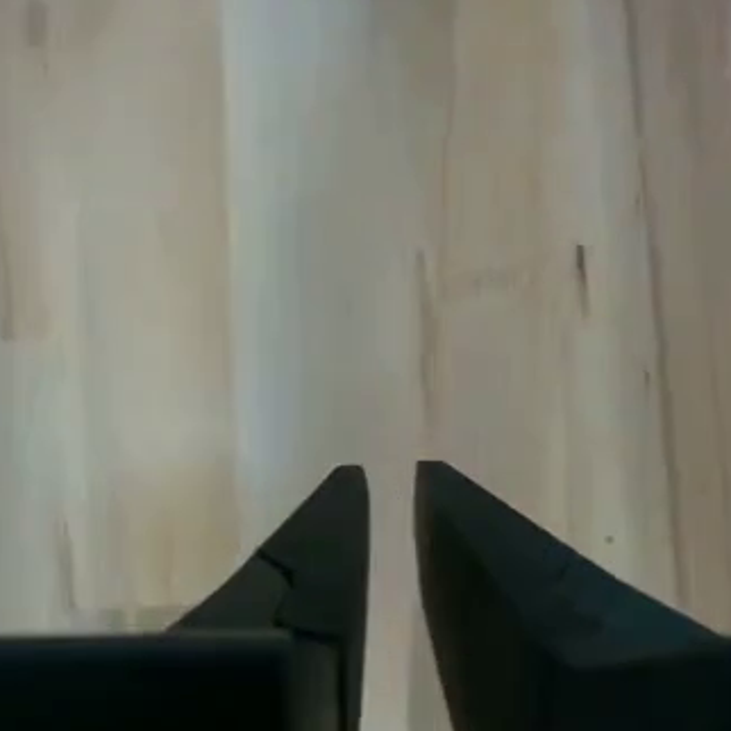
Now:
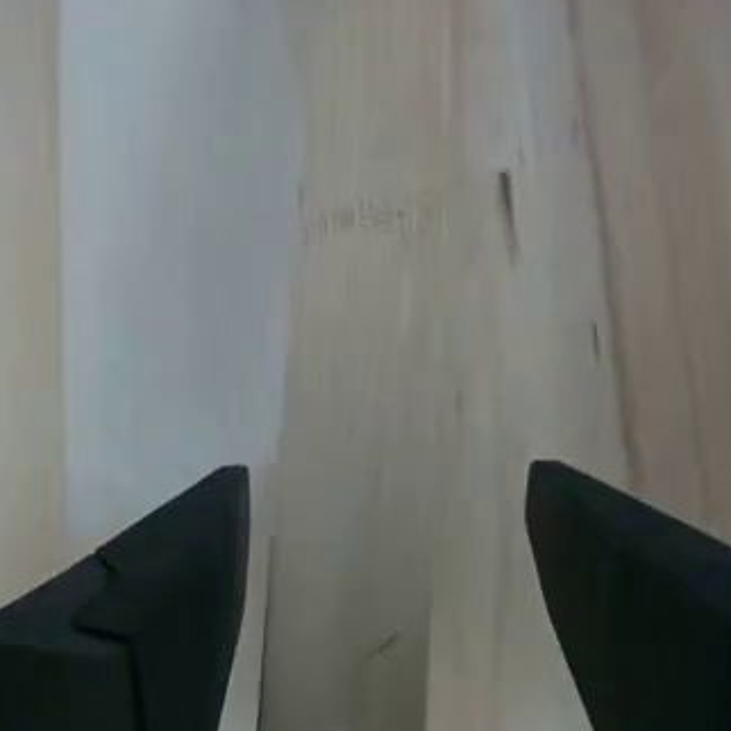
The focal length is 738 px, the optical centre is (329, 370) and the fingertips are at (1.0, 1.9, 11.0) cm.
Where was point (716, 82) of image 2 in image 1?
out of view
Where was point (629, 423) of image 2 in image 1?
[670, 447]
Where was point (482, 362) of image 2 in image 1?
[559, 396]
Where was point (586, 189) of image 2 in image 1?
[644, 260]
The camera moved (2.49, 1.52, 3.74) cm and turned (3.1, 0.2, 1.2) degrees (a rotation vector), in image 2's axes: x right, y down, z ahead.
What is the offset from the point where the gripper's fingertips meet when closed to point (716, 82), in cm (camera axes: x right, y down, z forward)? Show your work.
Match in image 1: out of view, so can't triangulate
Depth by eye ≈ 13.5 cm
Right of the camera = (x - centre x) · depth / focal length = (716 - 329) · 13.5 / 738 = 7.1 cm
Down from the camera = (y - centre y) · depth / focal length = (82 - 370) · 13.5 / 738 = -5.3 cm
Offset = (right, down, depth) - fingertips = (7.1, -5.3, 13.5) - (1.0, 1.9, 11.0) = (6.1, -7.2, 2.5) cm
Would closing now pinch that exact spot? no
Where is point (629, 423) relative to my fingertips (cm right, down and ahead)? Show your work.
Match in image 1: (670, 447)
Lens distortion: small
With the camera's turn undone = (670, 447) rotated by (-3.1, -0.2, -1.2) degrees = (671, 480)
Disparity in y = 480 - 423 = 57 px
Pixels from centre = 480 - 370 = 110 px
Depth = (focal length · move down - pixels from centre · move ahead) / disparity = (738 · 1.52 - 110 · 3.74) / 57 = (1121.76 - 411.4) / 57 = 710.36 / 57 = 12.5 cm
Right of the camera = (x - centre x) · depth / focal length = (629 - 329) · 12.5 / 738 = 5.1 cm
Down from the camera = (y - centre y) · depth / focal length = (423 - 370) · 12.5 / 738 = 0.9 cm
Offset = (right, down, depth) - fingertips = (5.1, 0.9, 12.5) - (1.0, 1.9, 11.0) = (4.1, -1.0, 1.5) cm
Would closing now pinch that exact spot? no
